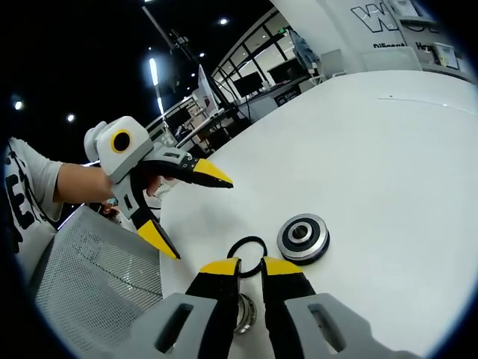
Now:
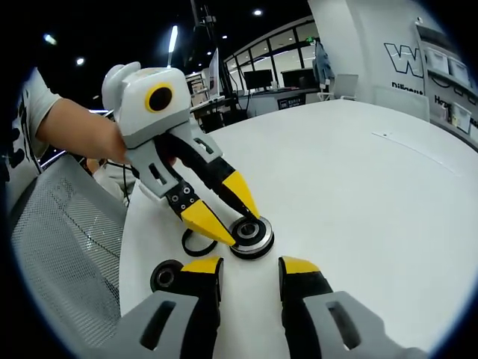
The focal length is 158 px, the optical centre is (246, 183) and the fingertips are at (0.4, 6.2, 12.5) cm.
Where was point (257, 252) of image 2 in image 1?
[315, 255]
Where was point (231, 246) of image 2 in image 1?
[284, 254]
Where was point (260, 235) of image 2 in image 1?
[314, 236]
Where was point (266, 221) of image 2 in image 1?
[317, 218]
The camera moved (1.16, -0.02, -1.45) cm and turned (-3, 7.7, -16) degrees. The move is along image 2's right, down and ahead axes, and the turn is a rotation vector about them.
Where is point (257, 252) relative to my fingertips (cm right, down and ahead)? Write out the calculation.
Match in image 1: (315, 255)
Lens distortion: too large to triangulate
Depth: about 12.5 cm
Right of the camera: about 0.9 cm
Down from the camera: about 5.9 cm
Offset = (right, down, depth) - fingertips = (0.9, 5.9, 12.5) - (0.4, 6.2, 12.5) = (0.5, -0.3, 0.0) cm
Would closing now pinch that exact spot? yes
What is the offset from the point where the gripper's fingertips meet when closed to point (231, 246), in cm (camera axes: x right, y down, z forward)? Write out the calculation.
Match in image 1: (284, 254)
Lens distortion: too large to triangulate
Depth: about 13.1 cm
Right of the camera: about -1.3 cm
Down from the camera: about 5.5 cm
Offset = (right, down, depth) - fingertips = (-1.3, 5.5, 13.1) - (0.4, 6.2, 12.5) = (-1.7, -0.7, 0.6) cm
Would closing now pinch that exact spot? maybe
